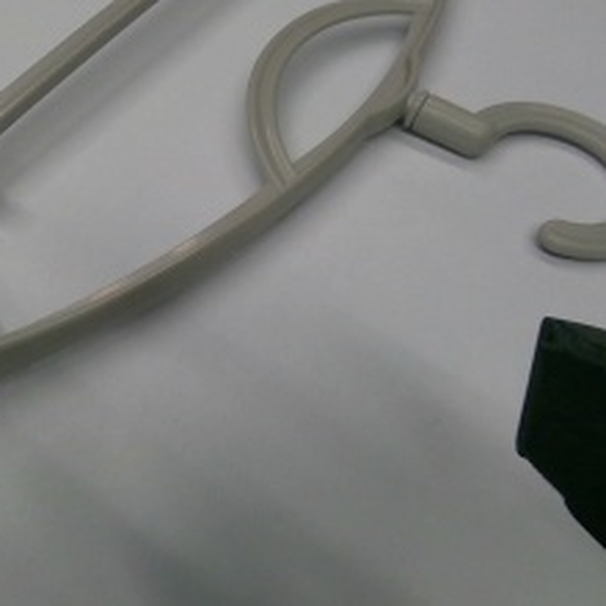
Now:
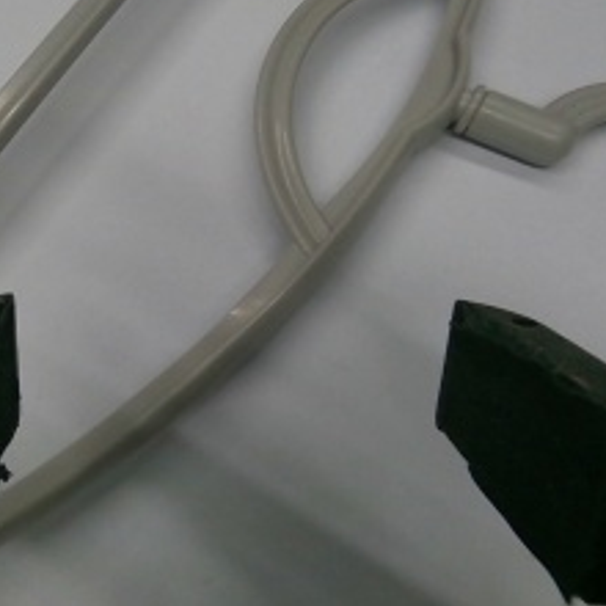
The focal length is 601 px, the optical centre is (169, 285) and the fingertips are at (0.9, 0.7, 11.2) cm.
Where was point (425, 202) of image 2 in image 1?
[375, 173]
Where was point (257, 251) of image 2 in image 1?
[239, 189]
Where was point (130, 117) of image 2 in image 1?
[146, 93]
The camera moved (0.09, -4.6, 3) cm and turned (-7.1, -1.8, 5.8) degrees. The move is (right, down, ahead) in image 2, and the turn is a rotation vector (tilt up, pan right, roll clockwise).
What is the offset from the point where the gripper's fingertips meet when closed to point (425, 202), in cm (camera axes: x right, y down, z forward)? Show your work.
In image 1: (375, 173)
Lens distortion: small
With the camera's turn undone = (375, 173) rotated by (7.1, 1.8, -5.8) degrees = (387, 70)
Parallax in y = 70 - 202 = -132 px
Pixels from centre = 70 - 285 = -215 px
Depth = (focal length × move down - pixels from centre × move ahead) / parallax = (601 × (-4.6) - (-215) × 3) / (-132) = (-2764.6 - (-645)) / (-132) = -2119.6 / (-132) = 16.1 cm
Right of the camera = (x - centre x) × depth / focal length = (425 - 169) × 16.1 / 601 = 6.9 cm
Down from the camera = (y - centre y) × depth / focal length = (202 - 285) × 16.1 / 601 = -2.2 cm
From the fingertips = (right, down, depth) - fingertips = (6.9, -2.2, 16.1) - (0.9, 0.7, 11.2) = (6.0, -2.9, 4.9) cm
Would the fingertips close on that exact spot? no
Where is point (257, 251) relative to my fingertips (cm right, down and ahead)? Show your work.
In image 1: (239, 189)
Lens distortion: small
With the camera's turn undone = (239, 189) rotated by (7.1, 1.8, -5.8) degrees = (246, 102)
Parallax in y = 102 - 251 = -149 px
Pixels from centre = 102 - 285 = -183 px
Depth = (focal length × move down - pixels from centre × move ahead) / parallax = (601 × (-4.6) - (-183) × 3) / (-149) = (-2764.6 - (-549)) / (-149) = -2215.6 / (-149) = 14.9 cm
Right of the camera = (x - centre x) × depth / focal length = (257 - 169) × 14.9 / 601 = 2.2 cm
Down from the camera = (y - centre y) × depth / focal length = (251 - 285) × 14.9 / 601 = -0.8 cm
From the fingertips = (right, down, depth) - fingertips = (2.2, -0.8, 14.9) - (0.9, 0.7, 11.2) = (1.3, -1.5, 3.7) cm
Would the fingertips close on that exact spot? no
